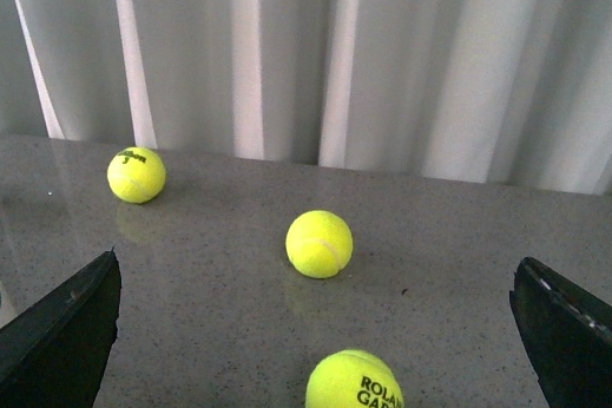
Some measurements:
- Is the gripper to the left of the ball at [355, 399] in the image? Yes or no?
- Yes.
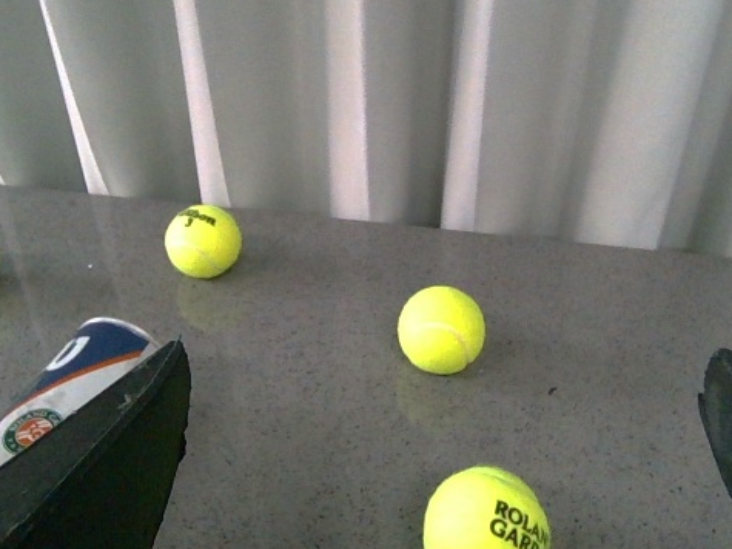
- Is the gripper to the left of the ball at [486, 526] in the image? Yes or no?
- Yes.
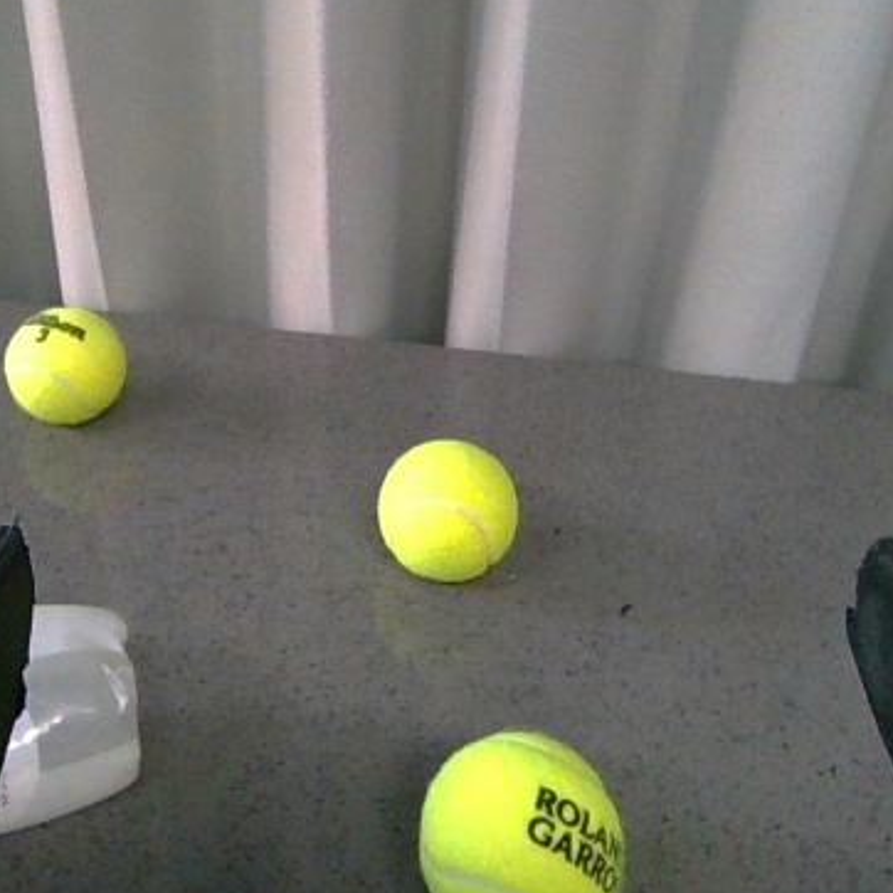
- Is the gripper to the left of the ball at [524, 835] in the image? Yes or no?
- Yes.
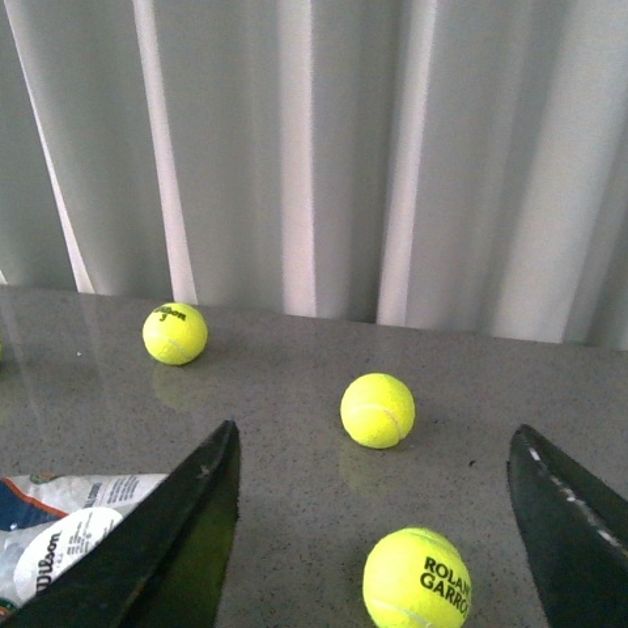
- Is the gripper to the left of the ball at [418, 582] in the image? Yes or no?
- Yes.
